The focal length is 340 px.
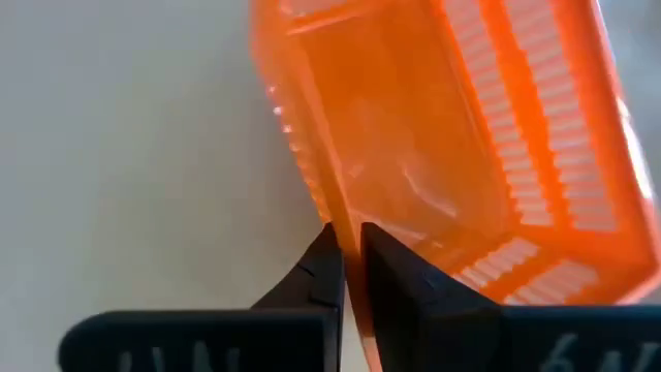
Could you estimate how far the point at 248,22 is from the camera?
153mm

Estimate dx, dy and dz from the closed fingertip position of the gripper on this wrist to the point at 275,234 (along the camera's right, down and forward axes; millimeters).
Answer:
(-34, 1, 34)

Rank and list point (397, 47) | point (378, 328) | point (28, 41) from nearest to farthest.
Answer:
1. point (378, 328)
2. point (28, 41)
3. point (397, 47)

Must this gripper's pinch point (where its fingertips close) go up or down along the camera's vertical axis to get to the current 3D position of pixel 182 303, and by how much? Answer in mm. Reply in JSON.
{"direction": "down", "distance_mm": 26}

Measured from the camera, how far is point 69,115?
0.127m

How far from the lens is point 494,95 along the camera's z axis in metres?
0.176

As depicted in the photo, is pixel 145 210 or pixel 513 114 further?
pixel 513 114

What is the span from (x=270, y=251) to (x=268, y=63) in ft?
0.277

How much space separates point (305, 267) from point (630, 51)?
0.285m

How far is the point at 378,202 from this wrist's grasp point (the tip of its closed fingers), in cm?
5.3

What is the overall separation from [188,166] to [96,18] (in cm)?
7.1

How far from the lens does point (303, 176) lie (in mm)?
150

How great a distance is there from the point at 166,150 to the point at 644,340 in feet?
0.474

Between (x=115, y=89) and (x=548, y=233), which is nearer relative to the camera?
(x=115, y=89)

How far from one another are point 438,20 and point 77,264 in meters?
0.198

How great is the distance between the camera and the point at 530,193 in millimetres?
176

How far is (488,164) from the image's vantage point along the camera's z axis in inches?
7.15

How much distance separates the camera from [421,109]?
17.1cm

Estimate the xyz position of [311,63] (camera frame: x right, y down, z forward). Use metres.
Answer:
(-0.008, -0.057, 0.156)

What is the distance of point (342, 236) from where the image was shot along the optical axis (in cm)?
9.1

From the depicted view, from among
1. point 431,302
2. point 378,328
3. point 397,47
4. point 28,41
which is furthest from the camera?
point 397,47

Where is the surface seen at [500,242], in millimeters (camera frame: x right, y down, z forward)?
(89, 29, 174)

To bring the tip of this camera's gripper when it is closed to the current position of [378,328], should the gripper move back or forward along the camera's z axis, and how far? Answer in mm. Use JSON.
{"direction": "back", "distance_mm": 24}

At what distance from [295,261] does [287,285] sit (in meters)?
0.079

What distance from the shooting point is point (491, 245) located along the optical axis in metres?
0.173

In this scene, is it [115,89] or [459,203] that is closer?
[115,89]

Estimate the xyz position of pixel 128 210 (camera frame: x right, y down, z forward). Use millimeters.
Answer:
(-77, 9, 128)
